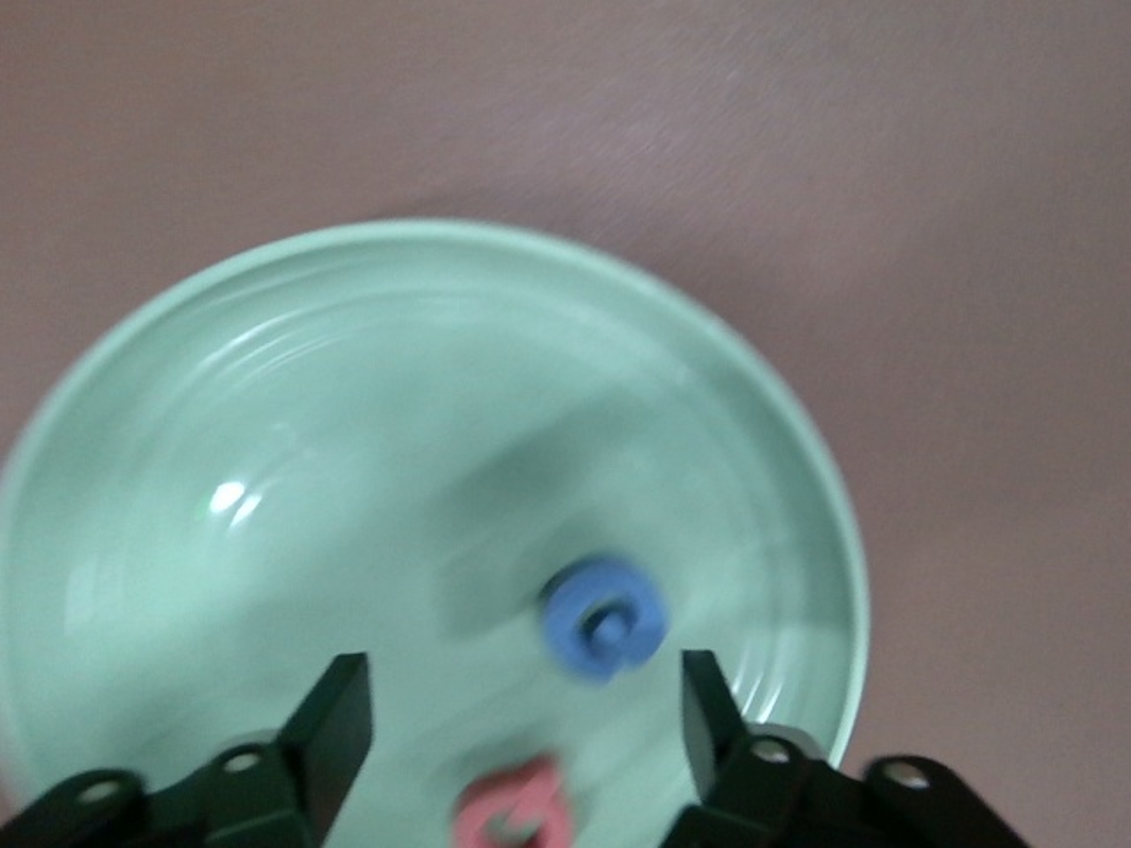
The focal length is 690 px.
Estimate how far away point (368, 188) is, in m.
0.156
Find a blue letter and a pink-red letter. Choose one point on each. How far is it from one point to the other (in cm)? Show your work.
Blue letter: at (603, 620), depth ≈ 17.2 cm
Pink-red letter: at (509, 806), depth ≈ 18.5 cm
Offset across the image ≈ 6.0 cm
Depth offset = 18.5 − 17.2 = 1.3 cm
Total distance = √(offset across the image² + depth offset²) = √(6.0² + 1.3²) = 6.1 cm
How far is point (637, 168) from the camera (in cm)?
15.8
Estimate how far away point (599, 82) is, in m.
0.153
